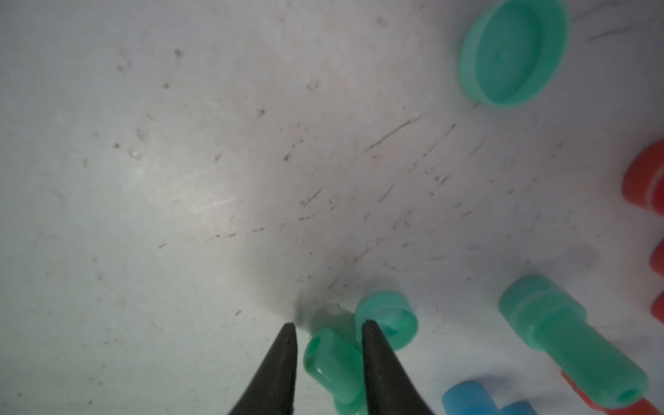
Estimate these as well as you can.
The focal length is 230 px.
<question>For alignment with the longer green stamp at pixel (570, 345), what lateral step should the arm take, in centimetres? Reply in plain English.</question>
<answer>The left/right gap between the gripper fingers and the longer green stamp at pixel (570, 345) measures 8.9 centimetres to the right.</answer>
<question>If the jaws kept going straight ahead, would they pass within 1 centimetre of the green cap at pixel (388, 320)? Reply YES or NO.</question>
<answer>NO.</answer>
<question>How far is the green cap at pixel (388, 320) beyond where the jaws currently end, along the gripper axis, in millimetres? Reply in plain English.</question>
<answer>Counting only the direction the gripper points, the green cap at pixel (388, 320) is ahead of the jaw tips by 7 millimetres.</answer>
